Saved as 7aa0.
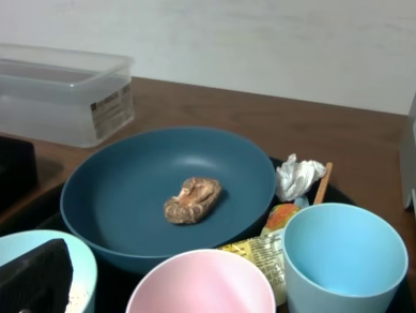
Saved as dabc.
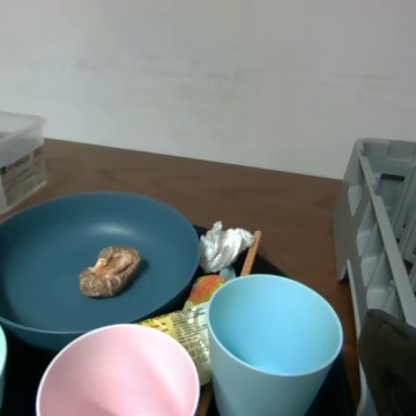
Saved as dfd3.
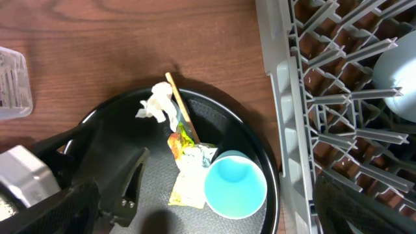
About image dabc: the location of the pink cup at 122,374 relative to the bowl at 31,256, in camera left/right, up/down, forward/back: 4.4 inches right, 1.8 inches down and 6.6 inches back
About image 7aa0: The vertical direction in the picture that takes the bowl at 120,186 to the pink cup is down.
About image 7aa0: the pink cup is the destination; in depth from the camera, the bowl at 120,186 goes closer
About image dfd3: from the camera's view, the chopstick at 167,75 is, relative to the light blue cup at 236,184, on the left.
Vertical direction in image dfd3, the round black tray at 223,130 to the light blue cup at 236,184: down.
